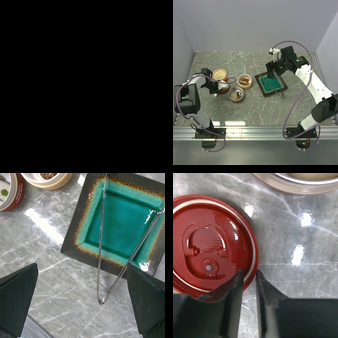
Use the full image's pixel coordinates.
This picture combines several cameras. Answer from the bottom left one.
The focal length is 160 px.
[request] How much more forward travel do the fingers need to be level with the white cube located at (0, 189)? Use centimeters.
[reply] 22.1 centimeters or so.
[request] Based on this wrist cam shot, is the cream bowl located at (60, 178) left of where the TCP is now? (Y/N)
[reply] Y
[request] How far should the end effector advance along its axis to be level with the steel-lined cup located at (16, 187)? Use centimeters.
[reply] Around 22.2 centimeters to go.
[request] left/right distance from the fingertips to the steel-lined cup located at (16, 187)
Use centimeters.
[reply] From here, 14.4 centimeters to the left.
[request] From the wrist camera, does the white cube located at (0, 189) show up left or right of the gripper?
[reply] Confirmed: left.
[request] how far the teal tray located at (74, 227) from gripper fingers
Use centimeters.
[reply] Estimated at 20.0 centimeters.
